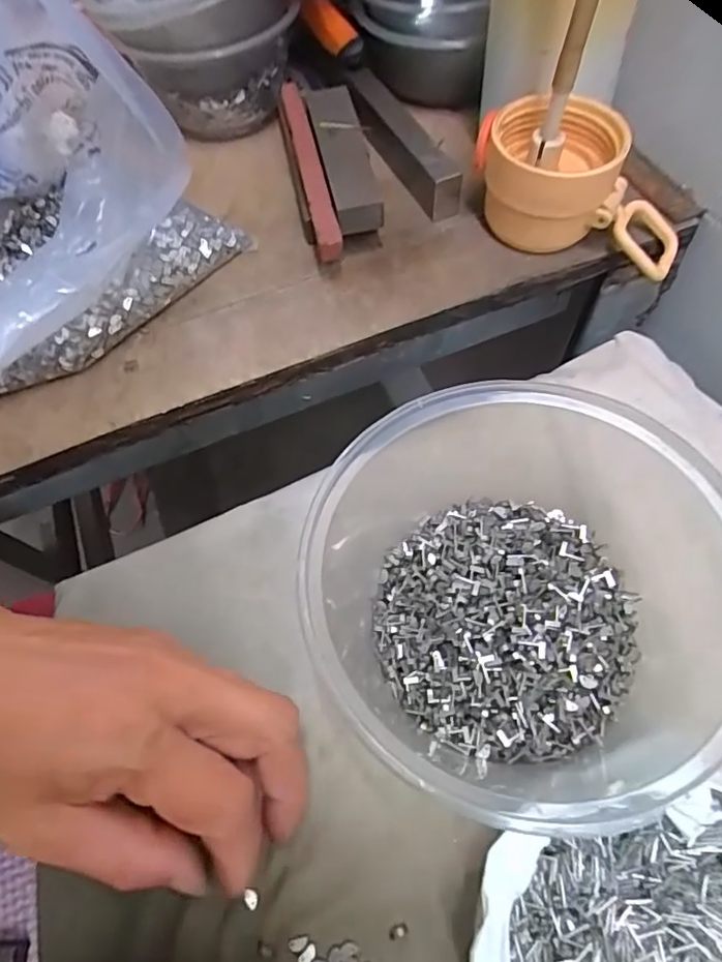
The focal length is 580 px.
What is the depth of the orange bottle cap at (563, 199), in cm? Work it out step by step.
Opposite edges: (486, 223), (671, 225)
Actual size ≈ 9.2 cm
Apparent size = √((671 - 486)² + (225 - 223)²) = 185 px
Depth = focal length × actual size / apparent size = 580 × 9.2 / 185 = 28.8 cm
